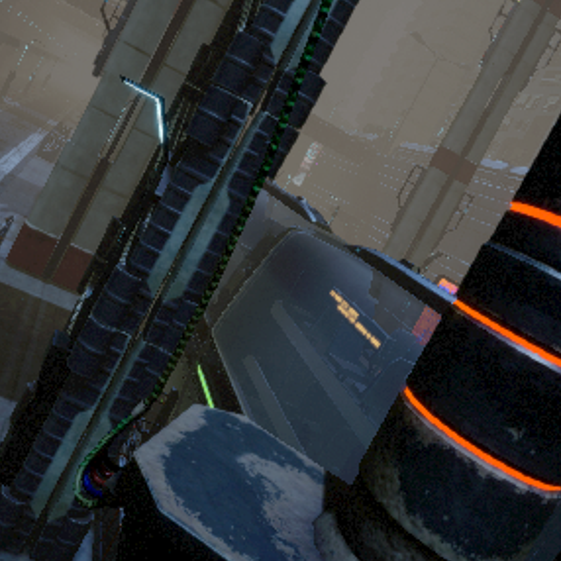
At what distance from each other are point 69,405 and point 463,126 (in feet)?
87.3

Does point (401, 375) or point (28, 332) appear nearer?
point (401, 375)

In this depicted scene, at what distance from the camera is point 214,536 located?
3.14ft

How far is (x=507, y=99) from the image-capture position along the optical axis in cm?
3006

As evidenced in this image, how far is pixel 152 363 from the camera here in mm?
7486

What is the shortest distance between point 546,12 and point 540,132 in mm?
43858

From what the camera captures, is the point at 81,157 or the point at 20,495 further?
the point at 81,157

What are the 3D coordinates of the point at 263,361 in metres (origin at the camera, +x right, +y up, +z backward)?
(-0.34, -1.39, -11.68)

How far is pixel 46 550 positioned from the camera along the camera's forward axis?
25.9ft

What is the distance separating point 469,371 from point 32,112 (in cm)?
5620

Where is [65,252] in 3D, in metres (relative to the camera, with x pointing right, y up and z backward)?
(-5.76, 0.83, -16.44)

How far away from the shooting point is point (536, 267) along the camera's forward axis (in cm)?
94

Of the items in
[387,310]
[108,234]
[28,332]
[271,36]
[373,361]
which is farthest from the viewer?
[387,310]

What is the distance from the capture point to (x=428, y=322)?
48.0 meters

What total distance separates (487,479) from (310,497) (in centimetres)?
38

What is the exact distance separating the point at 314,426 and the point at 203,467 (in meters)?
11.1

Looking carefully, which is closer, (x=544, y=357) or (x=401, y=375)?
(x=544, y=357)

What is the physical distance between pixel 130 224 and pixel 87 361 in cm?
164

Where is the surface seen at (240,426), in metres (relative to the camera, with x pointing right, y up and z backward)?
(-0.09, -0.29, -1.35)

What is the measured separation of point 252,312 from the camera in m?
12.3

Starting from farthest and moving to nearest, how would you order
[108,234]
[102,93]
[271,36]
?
[102,93]
[108,234]
[271,36]

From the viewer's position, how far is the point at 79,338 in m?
7.28

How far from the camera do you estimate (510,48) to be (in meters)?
29.3
